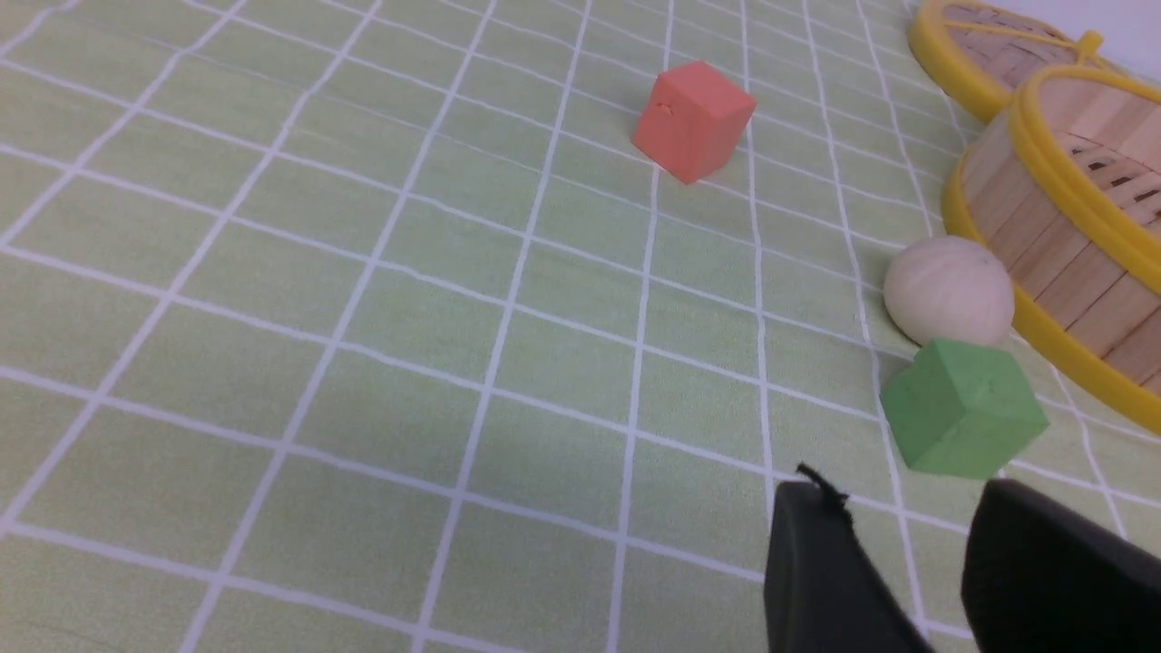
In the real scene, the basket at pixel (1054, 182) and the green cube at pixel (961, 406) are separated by 14 centimetres, point to point.
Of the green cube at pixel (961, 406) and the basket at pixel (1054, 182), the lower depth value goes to the green cube.
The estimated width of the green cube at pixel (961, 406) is 5 centimetres.
